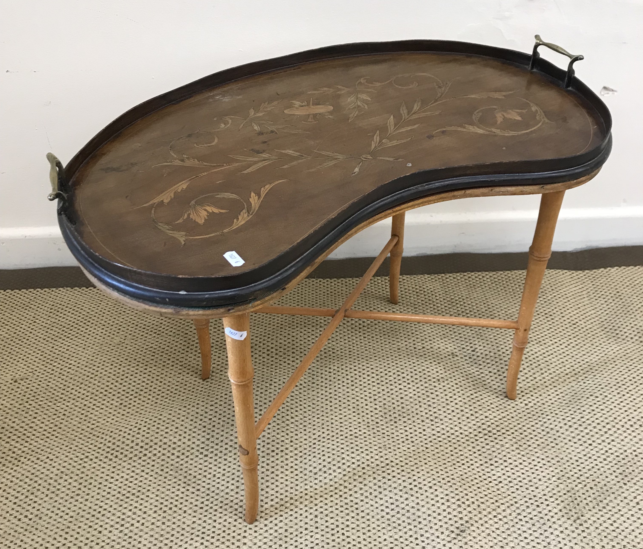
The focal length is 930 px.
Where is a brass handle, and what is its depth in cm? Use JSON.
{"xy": [57, 182], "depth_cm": 110.4}
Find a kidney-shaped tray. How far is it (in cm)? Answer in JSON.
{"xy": [310, 160], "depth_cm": 121.0}
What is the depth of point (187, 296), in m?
1.03
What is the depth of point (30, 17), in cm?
150.2
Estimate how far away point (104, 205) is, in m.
1.14
